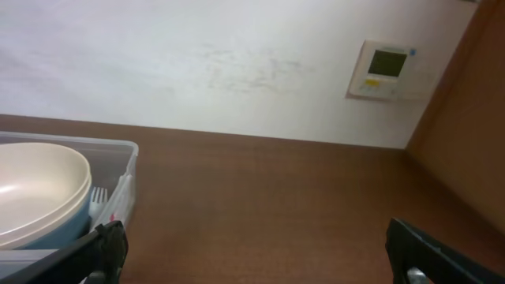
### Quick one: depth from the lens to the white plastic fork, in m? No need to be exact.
0.38 m

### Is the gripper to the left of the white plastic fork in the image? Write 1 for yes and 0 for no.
0

